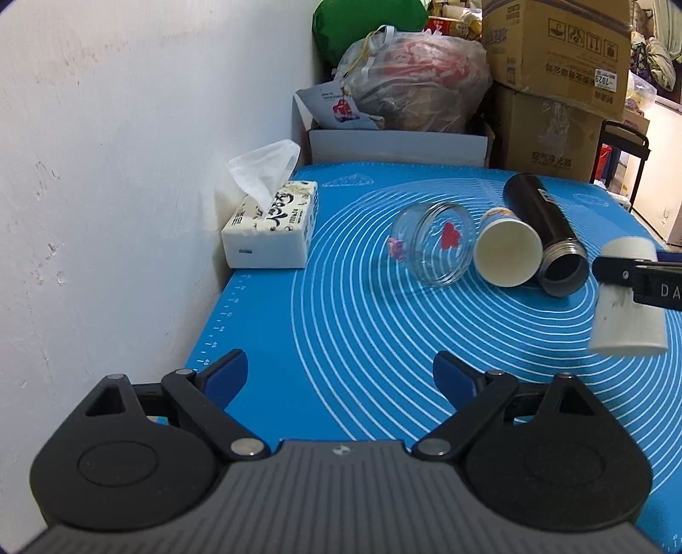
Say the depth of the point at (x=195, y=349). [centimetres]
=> Maybe 26.6 cm.
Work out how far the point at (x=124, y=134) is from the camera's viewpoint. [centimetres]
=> The camera is 17.8 cm from the point at (x=124, y=134).
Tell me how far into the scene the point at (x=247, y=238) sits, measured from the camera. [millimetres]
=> It's roughly 326 mm from the lens.
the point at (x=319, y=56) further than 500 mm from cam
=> Yep.
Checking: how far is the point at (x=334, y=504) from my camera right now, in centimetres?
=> 4.5 cm from the camera.
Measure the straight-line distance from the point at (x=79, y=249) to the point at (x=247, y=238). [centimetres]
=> Roughly 18.8 cm in a straight line.
